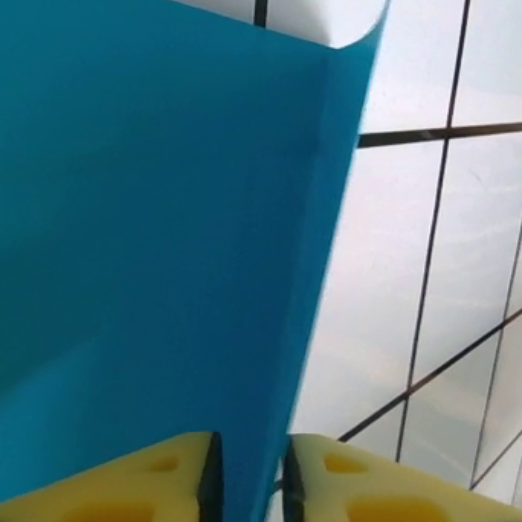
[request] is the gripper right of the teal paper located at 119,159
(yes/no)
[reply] Yes
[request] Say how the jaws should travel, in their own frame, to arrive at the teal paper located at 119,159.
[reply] 2.4 cm left; 3.7 cm up; 3.5 cm forward
